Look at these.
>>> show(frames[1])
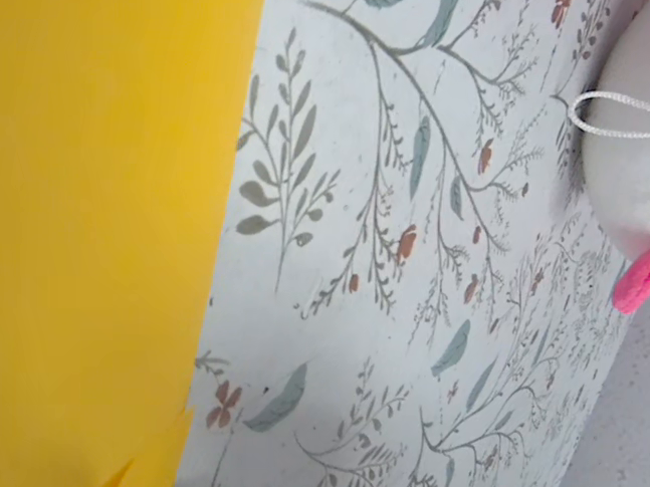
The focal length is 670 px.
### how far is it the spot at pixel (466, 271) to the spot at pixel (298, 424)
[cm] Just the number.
10.9

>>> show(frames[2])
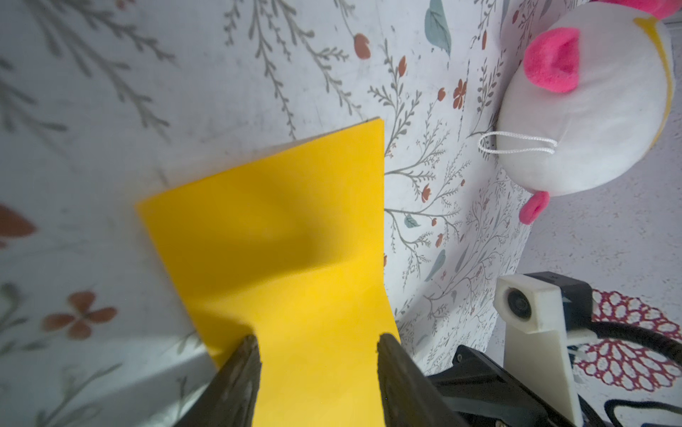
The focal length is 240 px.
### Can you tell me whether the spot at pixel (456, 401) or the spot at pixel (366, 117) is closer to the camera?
spot at pixel (366, 117)

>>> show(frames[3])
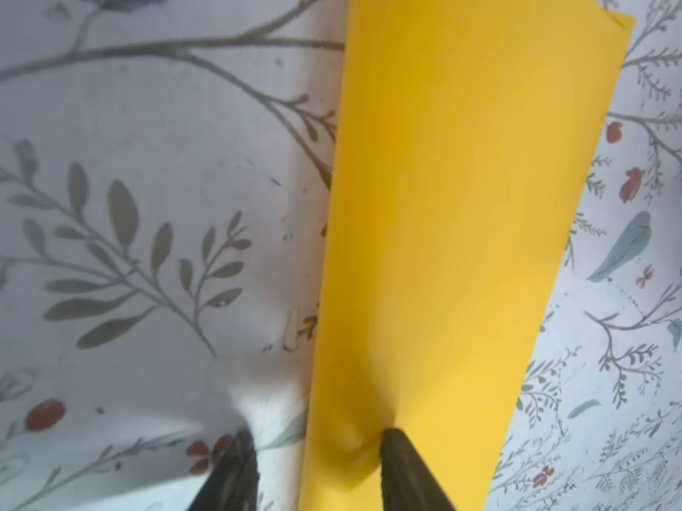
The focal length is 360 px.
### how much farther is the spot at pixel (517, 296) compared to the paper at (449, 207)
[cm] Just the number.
2.8

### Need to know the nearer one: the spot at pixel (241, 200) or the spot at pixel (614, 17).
spot at pixel (241, 200)

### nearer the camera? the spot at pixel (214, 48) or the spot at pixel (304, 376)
spot at pixel (214, 48)

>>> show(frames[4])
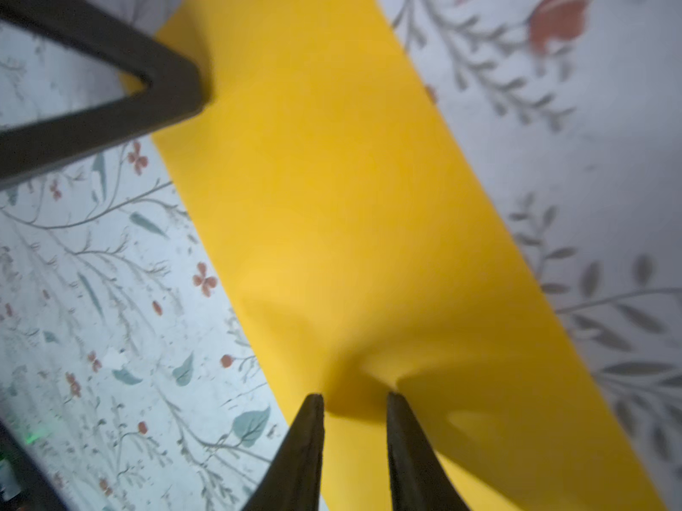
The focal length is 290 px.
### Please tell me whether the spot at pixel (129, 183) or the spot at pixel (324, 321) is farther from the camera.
spot at pixel (129, 183)

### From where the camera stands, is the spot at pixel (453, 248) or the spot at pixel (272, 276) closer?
spot at pixel (453, 248)

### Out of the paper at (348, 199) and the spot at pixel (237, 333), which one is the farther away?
spot at pixel (237, 333)

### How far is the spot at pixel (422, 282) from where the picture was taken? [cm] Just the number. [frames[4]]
8.3

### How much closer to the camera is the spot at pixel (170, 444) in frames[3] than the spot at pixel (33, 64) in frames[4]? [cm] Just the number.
7.8

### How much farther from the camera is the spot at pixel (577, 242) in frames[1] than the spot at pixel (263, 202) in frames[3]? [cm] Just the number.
35.9

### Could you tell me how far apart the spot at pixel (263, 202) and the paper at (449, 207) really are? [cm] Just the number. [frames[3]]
4.5

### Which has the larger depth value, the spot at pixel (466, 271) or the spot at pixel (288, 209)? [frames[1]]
spot at pixel (466, 271)

